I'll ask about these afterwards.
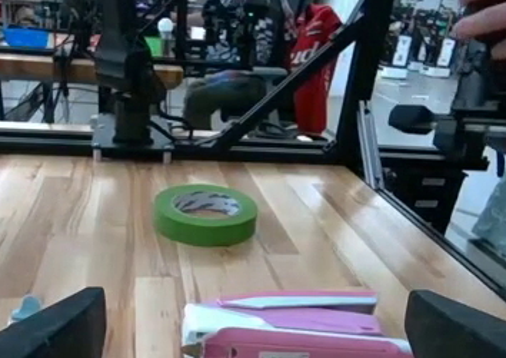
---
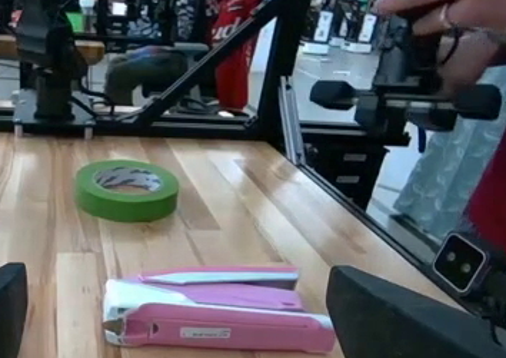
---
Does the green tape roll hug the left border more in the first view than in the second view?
no
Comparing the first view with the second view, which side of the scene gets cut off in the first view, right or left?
right
